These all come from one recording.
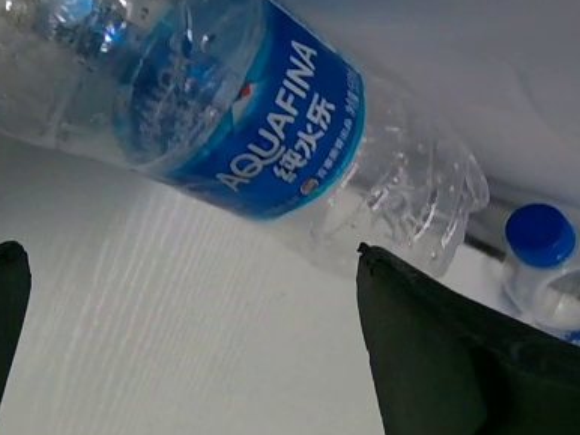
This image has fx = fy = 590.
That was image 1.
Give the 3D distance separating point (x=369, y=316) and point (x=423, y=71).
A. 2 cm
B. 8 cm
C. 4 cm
B
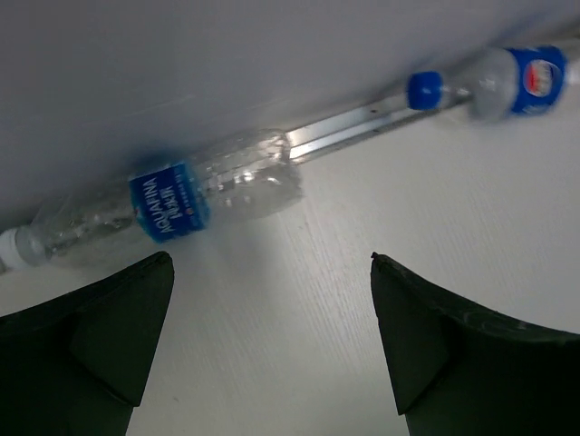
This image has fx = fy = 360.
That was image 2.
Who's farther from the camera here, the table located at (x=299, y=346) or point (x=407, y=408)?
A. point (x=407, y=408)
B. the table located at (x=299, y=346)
B
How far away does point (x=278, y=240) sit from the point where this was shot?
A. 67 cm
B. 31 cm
B
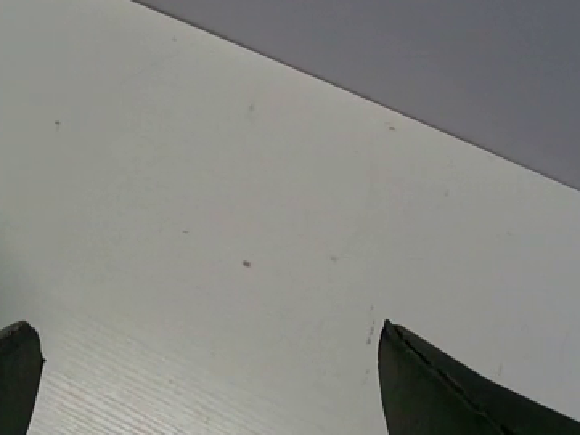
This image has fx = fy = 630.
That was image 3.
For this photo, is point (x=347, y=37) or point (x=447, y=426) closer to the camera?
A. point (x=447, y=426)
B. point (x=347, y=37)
A
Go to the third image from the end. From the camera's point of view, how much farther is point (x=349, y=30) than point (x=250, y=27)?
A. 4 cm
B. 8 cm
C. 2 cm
A
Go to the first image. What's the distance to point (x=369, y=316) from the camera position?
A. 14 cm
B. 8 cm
A
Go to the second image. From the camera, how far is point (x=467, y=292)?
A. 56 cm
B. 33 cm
B
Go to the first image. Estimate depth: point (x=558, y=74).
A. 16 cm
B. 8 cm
A
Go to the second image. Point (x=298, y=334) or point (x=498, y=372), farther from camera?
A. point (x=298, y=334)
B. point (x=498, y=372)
A
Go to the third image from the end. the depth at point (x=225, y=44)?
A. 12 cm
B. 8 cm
A
